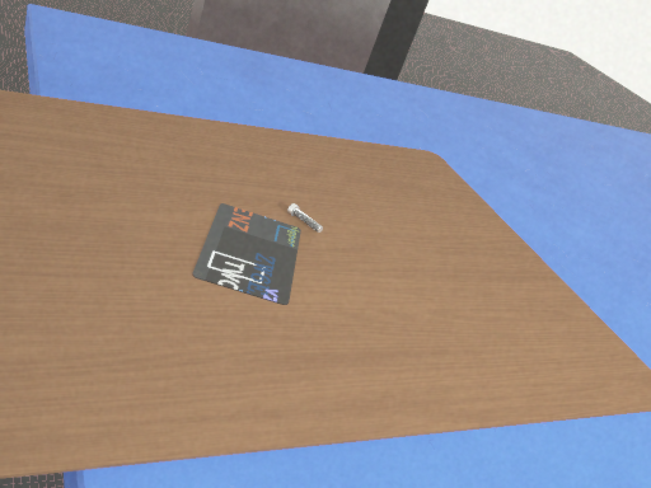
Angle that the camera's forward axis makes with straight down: 61°
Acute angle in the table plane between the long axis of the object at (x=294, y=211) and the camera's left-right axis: 40°
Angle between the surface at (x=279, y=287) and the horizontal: 0°
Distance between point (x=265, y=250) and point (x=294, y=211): 2.1 in
